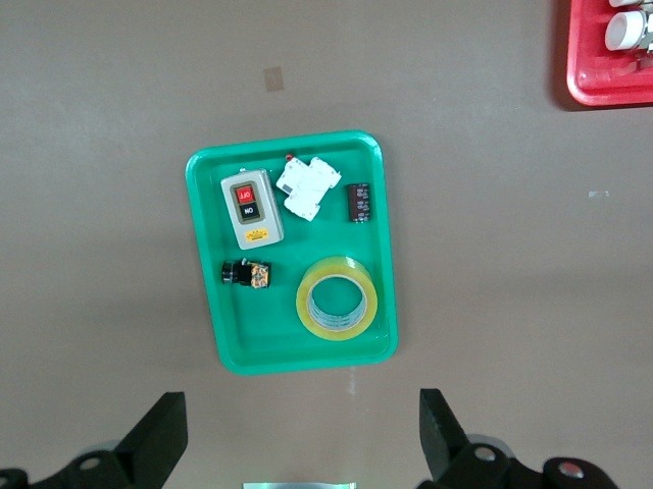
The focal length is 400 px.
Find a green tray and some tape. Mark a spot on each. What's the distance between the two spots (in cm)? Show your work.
Green tray: at (265, 336), depth ≈ 60.4 cm
Tape: at (337, 269), depth ≈ 53.0 cm
Gap across the image ≈ 15.2 cm
Depth gap = 60.4 − 53.0 = 7.4 cm
Straight-line distance = √(gap across the image² + depth gap²) = √(15.2² + 7.4²) = 16.9 cm
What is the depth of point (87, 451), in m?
0.655
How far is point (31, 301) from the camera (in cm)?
59.7
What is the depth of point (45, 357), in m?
0.617
